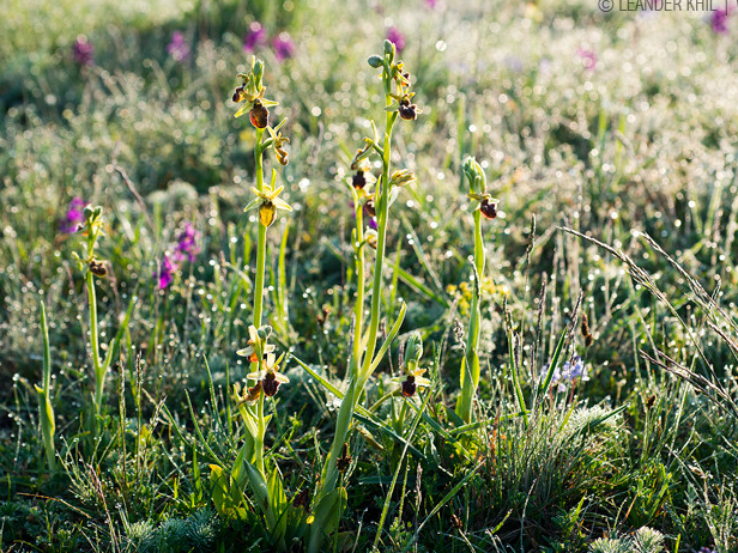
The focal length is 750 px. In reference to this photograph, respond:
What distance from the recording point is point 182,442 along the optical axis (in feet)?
6.83

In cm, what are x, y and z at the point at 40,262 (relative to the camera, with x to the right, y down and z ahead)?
(-145, -6, 334)

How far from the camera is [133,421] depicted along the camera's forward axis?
227cm

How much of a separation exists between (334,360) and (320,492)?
2.82 feet

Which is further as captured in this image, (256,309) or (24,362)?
(24,362)

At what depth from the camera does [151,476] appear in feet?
6.72

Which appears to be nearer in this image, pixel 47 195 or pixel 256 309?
pixel 256 309

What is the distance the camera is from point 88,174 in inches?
163

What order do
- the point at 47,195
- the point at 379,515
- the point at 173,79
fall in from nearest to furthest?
1. the point at 379,515
2. the point at 47,195
3. the point at 173,79

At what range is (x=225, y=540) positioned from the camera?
181 centimetres

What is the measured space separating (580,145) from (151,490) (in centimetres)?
312

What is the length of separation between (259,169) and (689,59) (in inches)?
182

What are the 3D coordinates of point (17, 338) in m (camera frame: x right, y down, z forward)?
(-1.25, 0.22, 2.70)

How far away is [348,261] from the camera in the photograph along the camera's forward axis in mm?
3067

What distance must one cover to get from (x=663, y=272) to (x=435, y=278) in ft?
3.05

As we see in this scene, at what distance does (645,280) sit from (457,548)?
0.80m

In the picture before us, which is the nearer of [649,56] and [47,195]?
[47,195]

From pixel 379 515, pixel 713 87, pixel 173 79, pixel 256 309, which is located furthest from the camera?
pixel 173 79

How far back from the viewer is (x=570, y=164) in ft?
12.4

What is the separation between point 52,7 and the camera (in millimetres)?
6674

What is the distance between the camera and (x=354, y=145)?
13.3ft

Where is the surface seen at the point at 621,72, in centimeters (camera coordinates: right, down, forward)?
(166, -134, 485)

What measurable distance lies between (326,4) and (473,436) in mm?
5247
